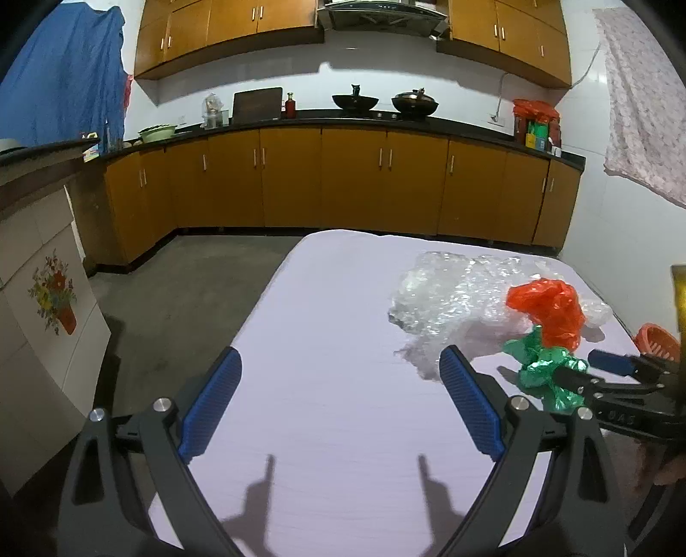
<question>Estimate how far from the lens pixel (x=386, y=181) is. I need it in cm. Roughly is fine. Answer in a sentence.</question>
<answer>Along the camera's viewing axis, pixel (x=386, y=181) is 146 cm out.</answer>
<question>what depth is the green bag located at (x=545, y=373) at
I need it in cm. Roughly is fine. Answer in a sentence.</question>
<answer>The camera sees the green bag located at (x=545, y=373) at a depth of 16 cm.</answer>
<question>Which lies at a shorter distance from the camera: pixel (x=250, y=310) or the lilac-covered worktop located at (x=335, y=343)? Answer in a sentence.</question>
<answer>Comparing pixel (x=250, y=310) and the lilac-covered worktop located at (x=335, y=343), the smaller distance from the camera belongs to the lilac-covered worktop located at (x=335, y=343).</answer>
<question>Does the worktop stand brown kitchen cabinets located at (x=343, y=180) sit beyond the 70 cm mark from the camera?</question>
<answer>yes</answer>
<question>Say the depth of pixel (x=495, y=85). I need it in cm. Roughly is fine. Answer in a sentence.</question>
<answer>The estimated depth of pixel (x=495, y=85) from the camera is 142 cm.</answer>
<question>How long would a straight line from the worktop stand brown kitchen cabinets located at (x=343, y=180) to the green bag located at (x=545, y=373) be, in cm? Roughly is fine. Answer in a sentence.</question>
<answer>The worktop stand brown kitchen cabinets located at (x=343, y=180) and the green bag located at (x=545, y=373) sit about 148 cm from each other.</answer>
